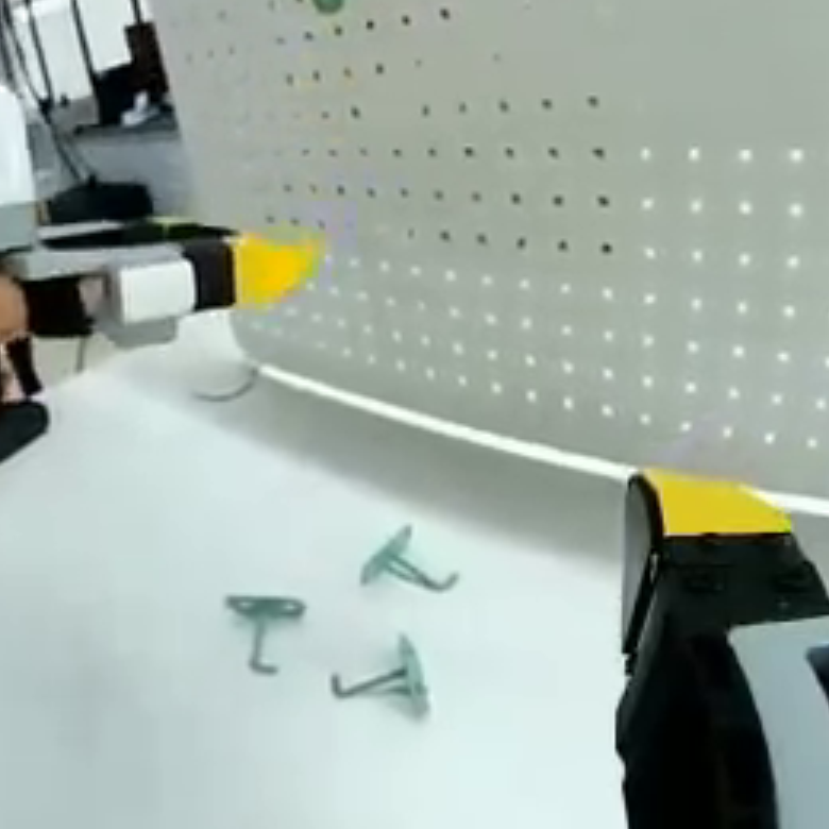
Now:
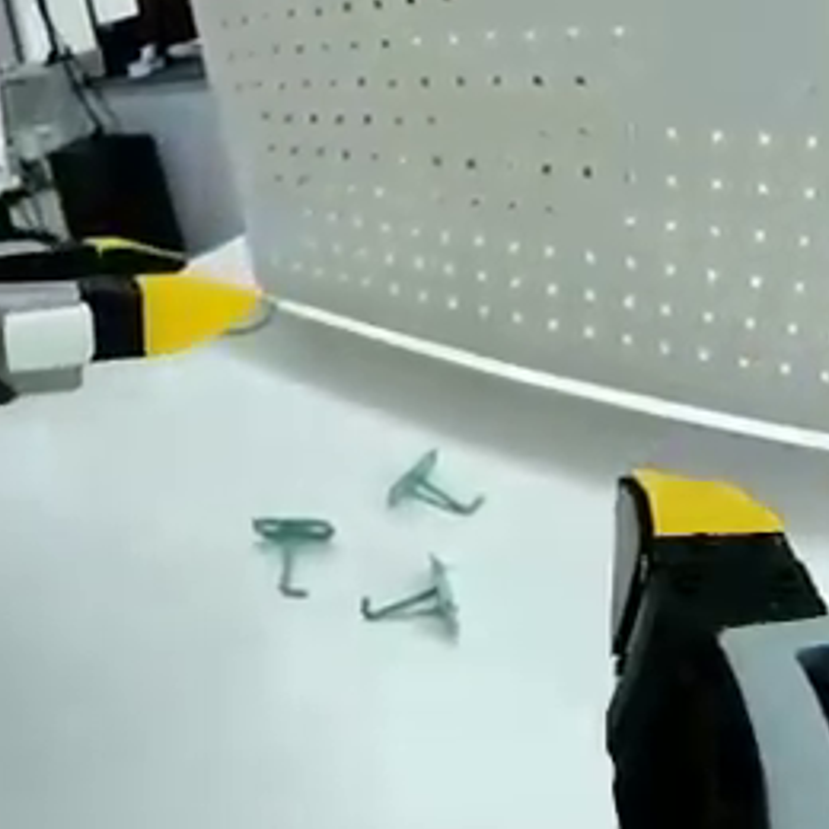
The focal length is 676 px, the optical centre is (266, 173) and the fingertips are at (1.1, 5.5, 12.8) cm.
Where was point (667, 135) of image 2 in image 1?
[644, 205]
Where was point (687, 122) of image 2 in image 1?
[665, 192]
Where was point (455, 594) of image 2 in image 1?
[425, 675]
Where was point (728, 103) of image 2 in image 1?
[708, 170]
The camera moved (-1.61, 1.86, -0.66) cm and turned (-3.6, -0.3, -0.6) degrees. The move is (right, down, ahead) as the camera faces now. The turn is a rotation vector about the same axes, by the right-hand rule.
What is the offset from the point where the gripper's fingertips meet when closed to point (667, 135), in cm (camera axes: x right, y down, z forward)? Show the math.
In image 1: (644, 205)
Lens distortion: too large to triangulate
Depth by eye ≈ 29.9 cm
Right of the camera ≈ 20.4 cm
Down from the camera ≈ -2.0 cm
Offset = (right, down, depth) - fingertips = (20.4, -2.0, 29.9) - (1.1, 5.5, 12.8) = (19.3, -7.5, 17.1) cm
Between the fingers? no
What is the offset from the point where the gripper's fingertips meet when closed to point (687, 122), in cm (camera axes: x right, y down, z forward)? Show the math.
In image 1: (665, 192)
Lens distortion: too large to triangulate
Depth by eye ≈ 28.9 cm
Right of the camera ≈ 21.0 cm
Down from the camera ≈ -2.6 cm
Offset = (right, down, depth) - fingertips = (21.0, -2.6, 28.9) - (1.1, 5.5, 12.8) = (19.9, -8.1, 16.1) cm
Between the fingers? no
